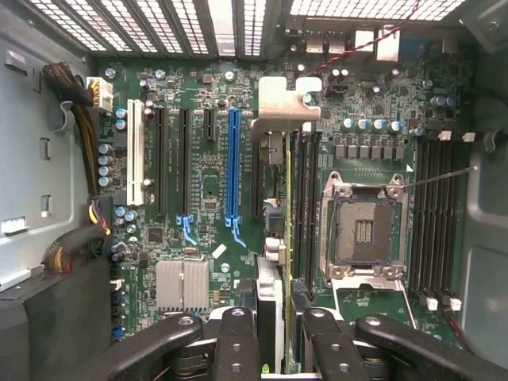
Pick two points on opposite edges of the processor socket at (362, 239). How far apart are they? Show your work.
Real size ≈ 8.0 cm
Edge pixels: (361, 276), (365, 184)
Apparent size = √((365 - 361)² + (276 - 184)²) = 92 px
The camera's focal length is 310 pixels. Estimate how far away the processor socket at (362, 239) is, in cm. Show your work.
Depth = focal length · real size / apparent size = 310 · 8.0 / 92 = 27.0 cm
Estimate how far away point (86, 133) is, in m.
0.25
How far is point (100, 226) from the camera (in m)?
0.22
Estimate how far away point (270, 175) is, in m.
0.27
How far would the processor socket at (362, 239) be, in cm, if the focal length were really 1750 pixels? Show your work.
Depth = focal length · real size / apparent size = 1750 · 8.0 / 92 = 152.2 cm
